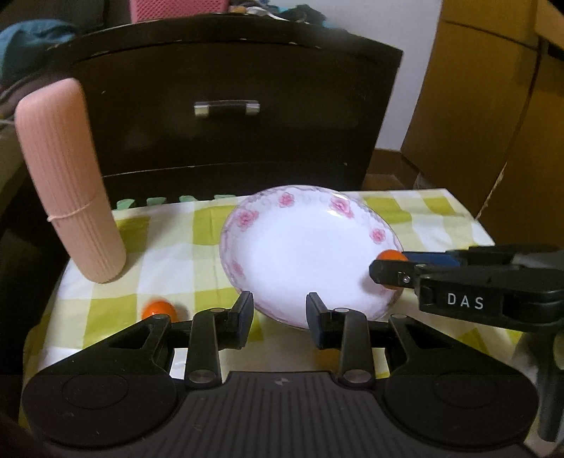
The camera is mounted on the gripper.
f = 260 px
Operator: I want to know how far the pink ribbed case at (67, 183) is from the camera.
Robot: 14.4 centimetres
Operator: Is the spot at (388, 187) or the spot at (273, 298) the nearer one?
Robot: The spot at (273, 298)
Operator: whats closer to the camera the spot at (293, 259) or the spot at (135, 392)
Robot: The spot at (135, 392)
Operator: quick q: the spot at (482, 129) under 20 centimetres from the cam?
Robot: No
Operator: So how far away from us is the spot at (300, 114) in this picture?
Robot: 37.5 centimetres
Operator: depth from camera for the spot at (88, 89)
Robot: 24.6 centimetres
